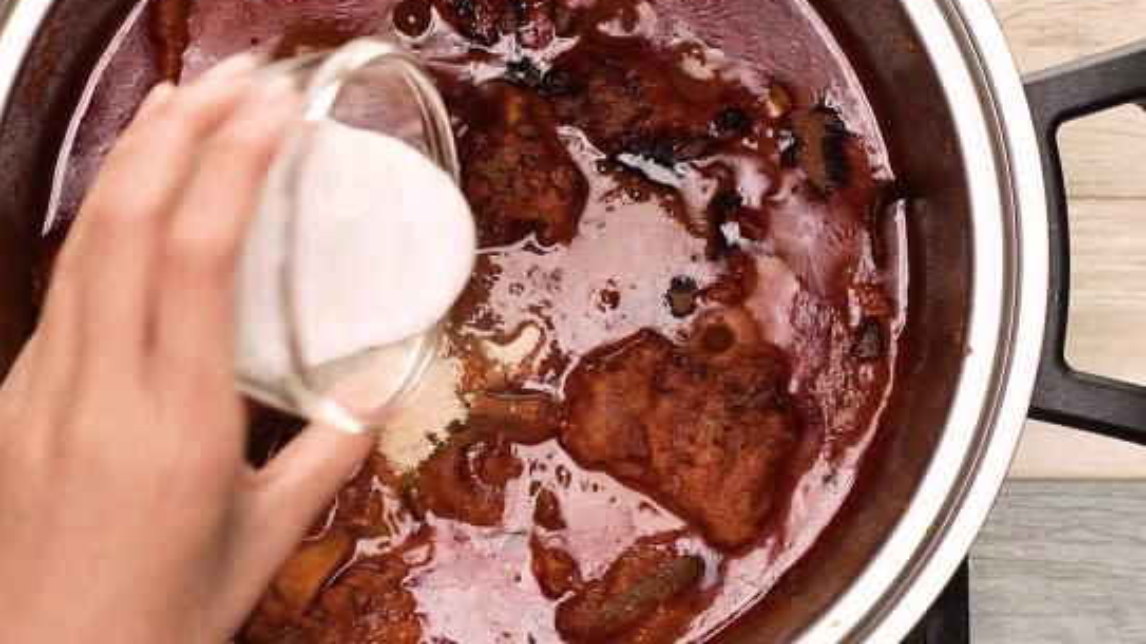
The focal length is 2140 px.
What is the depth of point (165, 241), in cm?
35.8
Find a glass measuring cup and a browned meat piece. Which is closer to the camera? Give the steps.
Glass measuring cup: at (279, 241), depth ≈ 38.8 cm
Browned meat piece: at (686, 427), depth ≈ 48.3 cm
Depths: 38.8 < 48.3
Closer: glass measuring cup
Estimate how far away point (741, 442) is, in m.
0.48
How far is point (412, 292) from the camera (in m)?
0.42
